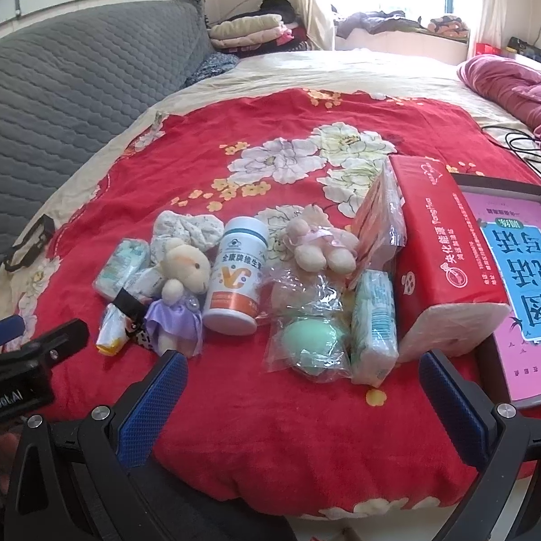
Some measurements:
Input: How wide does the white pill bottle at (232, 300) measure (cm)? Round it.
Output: 4 cm.
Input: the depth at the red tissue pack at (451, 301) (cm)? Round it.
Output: 15 cm.
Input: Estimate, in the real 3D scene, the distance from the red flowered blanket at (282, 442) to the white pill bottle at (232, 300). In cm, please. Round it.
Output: 12 cm.
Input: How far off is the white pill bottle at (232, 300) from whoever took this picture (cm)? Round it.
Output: 22 cm.
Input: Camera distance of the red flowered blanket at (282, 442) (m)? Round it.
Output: 0.17 m.
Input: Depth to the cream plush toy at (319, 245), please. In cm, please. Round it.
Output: 23 cm.
